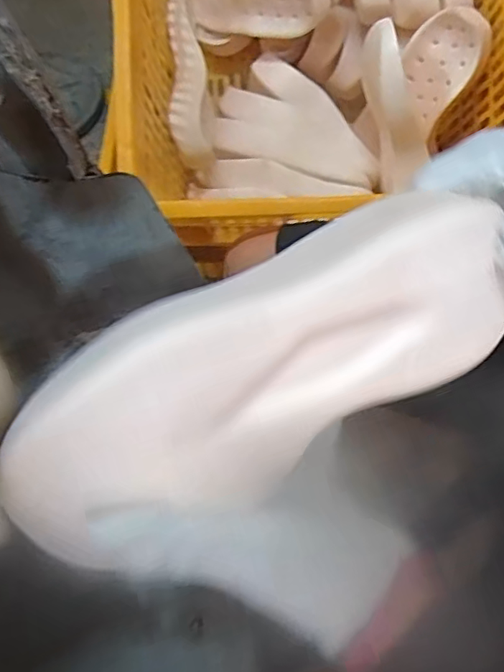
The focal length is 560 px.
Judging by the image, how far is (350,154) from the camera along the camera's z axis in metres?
0.82

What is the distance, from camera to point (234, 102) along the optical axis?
87.3cm

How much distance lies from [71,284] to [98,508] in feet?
1.32

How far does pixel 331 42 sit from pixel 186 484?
80.7 cm

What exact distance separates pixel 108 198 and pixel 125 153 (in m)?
0.13

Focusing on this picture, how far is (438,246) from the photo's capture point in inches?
10.26

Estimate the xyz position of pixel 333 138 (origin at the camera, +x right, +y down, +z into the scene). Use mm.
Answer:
(122, -297, 827)

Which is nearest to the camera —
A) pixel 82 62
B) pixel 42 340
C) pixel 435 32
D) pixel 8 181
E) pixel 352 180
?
pixel 8 181

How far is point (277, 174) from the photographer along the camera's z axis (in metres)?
0.86

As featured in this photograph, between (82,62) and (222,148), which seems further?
(82,62)

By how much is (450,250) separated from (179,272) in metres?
0.37

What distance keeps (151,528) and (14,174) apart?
0.35 meters

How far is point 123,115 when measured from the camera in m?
0.58

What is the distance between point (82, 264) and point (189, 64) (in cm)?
40.1

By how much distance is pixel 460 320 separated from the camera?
0.27m

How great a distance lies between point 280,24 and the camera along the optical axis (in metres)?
0.80

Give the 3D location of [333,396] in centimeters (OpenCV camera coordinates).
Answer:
(3.9, 2.9, 27.2)

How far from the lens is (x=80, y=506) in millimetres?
247

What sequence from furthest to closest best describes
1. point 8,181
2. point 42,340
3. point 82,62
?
1. point 82,62
2. point 42,340
3. point 8,181

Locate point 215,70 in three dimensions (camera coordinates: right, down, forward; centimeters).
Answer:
(-6.5, -47.6, 98.8)

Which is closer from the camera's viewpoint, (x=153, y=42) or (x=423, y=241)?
(x=423, y=241)

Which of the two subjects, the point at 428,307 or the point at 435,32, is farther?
the point at 435,32

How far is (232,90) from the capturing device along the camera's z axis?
0.89 m
